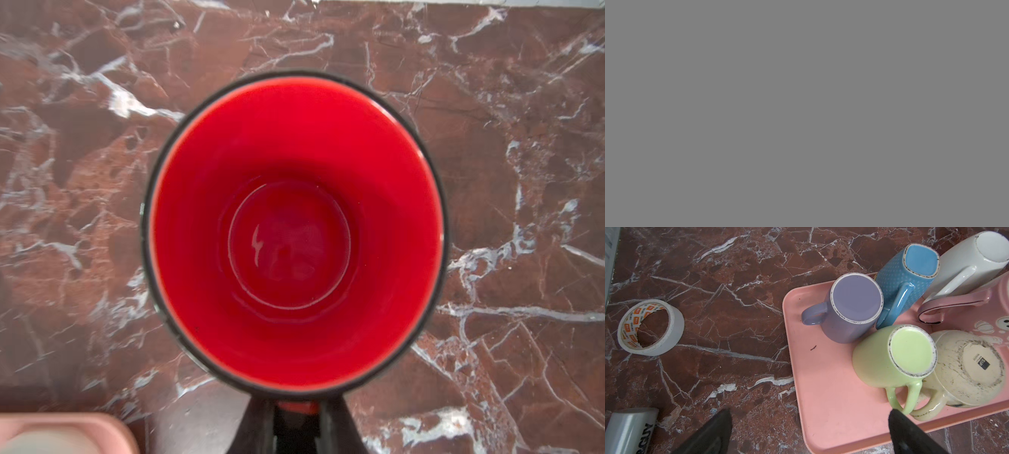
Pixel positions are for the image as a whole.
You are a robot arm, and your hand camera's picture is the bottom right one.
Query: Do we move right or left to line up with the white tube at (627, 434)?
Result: Left.
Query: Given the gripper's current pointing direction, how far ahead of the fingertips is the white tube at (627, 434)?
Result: 7.0 centimetres.
